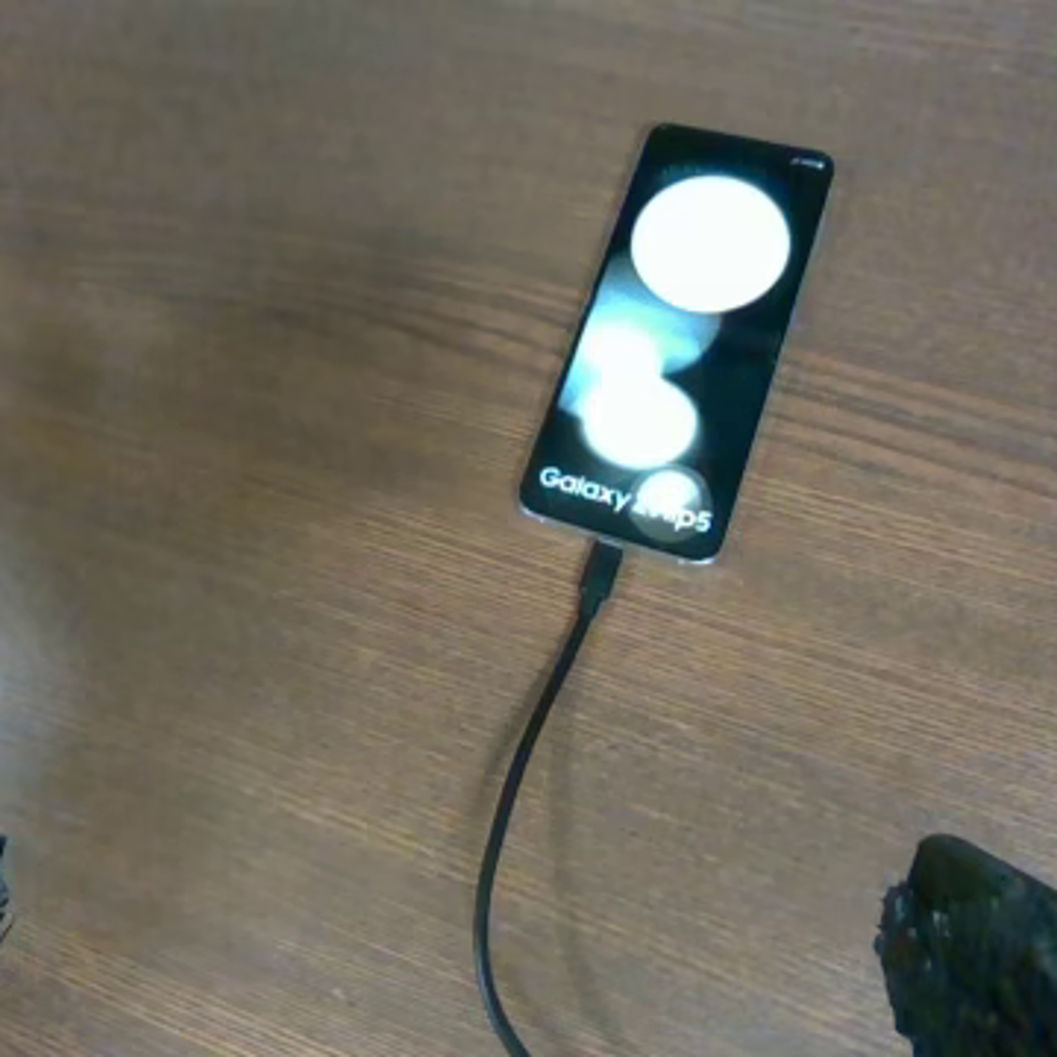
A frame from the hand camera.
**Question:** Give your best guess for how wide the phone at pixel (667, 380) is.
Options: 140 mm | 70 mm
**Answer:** 70 mm

